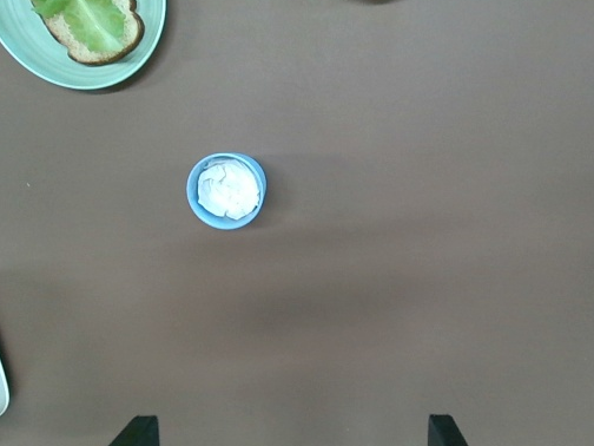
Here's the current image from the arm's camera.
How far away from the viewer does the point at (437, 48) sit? About 0.532 m.
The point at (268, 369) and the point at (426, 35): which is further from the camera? The point at (268, 369).
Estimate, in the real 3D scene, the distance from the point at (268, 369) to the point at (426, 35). About 0.474 m.
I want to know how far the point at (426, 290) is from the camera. About 0.598 m.
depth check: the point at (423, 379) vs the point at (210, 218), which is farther The point at (423, 379).
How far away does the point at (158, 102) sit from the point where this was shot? About 0.562 m.
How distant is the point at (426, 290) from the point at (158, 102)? About 0.411 m.
